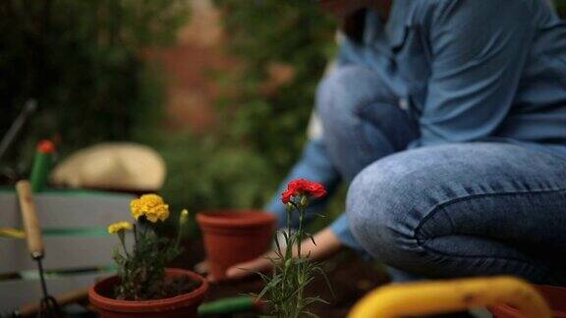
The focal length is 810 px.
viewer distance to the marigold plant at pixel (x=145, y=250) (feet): 4.0
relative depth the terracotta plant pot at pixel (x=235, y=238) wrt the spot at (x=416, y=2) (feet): 0.8
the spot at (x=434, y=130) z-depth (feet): 4.4
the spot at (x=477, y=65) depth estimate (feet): 4.2
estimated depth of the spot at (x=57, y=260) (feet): 4.7
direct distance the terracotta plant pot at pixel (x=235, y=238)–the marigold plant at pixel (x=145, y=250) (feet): 1.2
